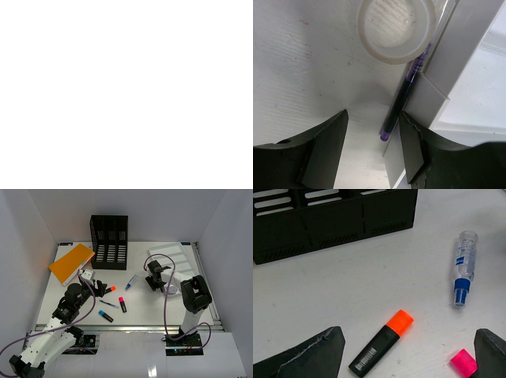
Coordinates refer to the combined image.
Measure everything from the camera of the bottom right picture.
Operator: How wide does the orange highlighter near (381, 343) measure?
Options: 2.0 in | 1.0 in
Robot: 1.0 in
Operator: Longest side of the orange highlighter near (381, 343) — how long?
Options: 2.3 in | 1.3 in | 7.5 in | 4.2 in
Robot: 4.2 in
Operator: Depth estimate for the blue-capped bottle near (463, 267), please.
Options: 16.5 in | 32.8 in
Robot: 16.5 in
